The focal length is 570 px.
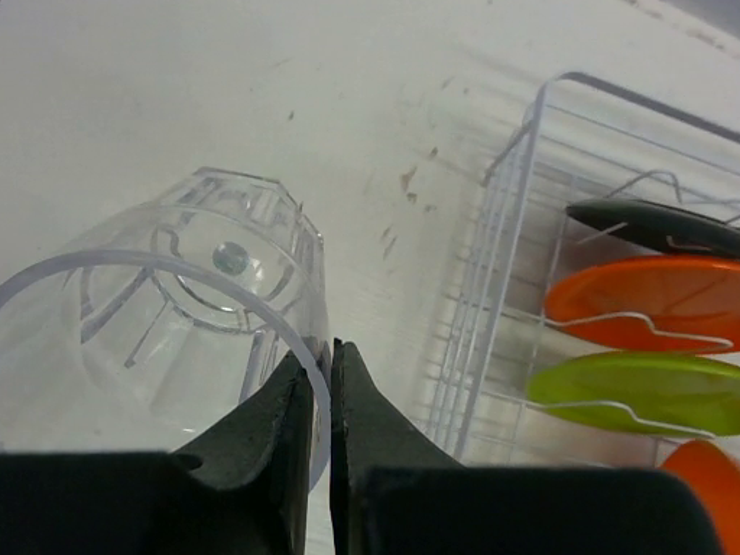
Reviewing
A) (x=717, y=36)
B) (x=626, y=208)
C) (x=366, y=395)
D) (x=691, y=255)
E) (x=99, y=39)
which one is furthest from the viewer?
(x=717, y=36)

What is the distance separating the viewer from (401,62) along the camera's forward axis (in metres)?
0.417

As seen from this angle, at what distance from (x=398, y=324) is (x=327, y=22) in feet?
0.733

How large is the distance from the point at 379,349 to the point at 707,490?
21.3 centimetres

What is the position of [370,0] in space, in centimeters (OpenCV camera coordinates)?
(0.0, -20.3, 41.5)

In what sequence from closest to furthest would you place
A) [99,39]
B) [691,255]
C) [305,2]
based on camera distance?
[691,255]
[99,39]
[305,2]

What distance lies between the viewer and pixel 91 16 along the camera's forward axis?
1.220 ft

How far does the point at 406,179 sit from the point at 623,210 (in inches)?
5.83

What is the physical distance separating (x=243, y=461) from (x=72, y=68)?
0.380 m

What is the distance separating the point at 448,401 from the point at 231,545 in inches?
13.84

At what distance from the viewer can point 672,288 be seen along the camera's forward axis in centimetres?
33.0

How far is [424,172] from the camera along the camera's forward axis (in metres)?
0.415

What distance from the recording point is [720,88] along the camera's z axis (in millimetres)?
476

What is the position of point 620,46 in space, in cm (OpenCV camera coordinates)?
(20.1, -18.5, 45.8)

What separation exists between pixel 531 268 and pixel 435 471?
1.347 ft

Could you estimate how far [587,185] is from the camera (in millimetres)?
442

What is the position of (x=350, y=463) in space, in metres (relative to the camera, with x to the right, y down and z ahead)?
(-0.003, 0.025, 0.075)

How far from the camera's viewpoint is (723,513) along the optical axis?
1.025 ft

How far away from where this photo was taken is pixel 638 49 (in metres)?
0.462

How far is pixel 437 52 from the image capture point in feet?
1.389

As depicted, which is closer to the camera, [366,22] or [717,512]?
[717,512]

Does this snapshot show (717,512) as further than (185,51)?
No
